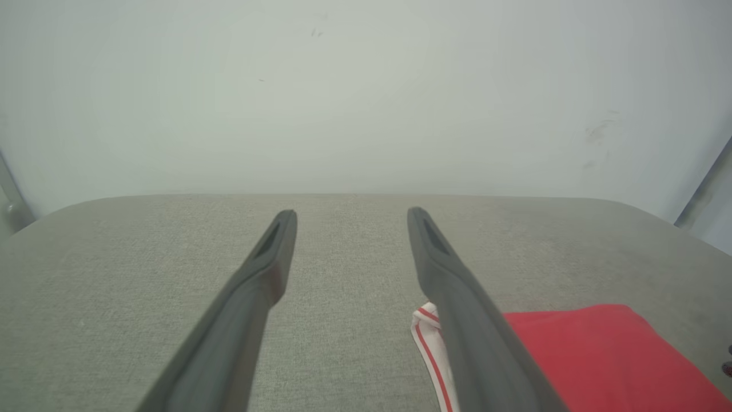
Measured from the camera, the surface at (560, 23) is 23.2 inches away.
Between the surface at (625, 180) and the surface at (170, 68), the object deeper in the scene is the surface at (625, 180).
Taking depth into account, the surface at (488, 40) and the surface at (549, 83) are 7.9 inches apart.
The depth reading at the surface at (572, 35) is 23.8 inches.
